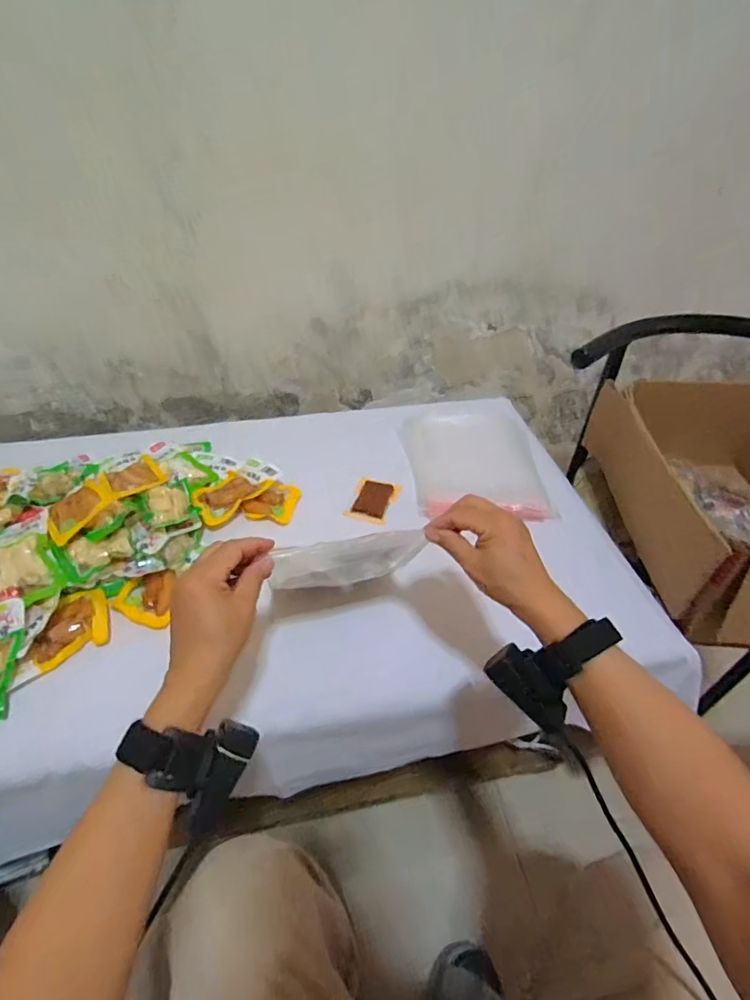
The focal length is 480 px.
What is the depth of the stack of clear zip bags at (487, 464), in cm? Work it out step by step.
Edges: (402, 425), (554, 517)
True size ≈ 29.5 cm
Size in pixels = sqrt((554 - 402)^2 + (517 - 425)^2) = 178 px
Depth = focal length * true size / size in pixels = 480 * 29.5 / 178 = 79.6 cm
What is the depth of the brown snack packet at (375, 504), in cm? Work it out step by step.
Edges: (383, 481), (363, 521)
True size ≈ 6.8 cm
Size in pixels = sqrt((383 - 363)^2 + (521 - 481)^2) = 45 px
Depth = focal length * true size / size in pixels = 480 * 6.8 / 45 = 72.5 cm
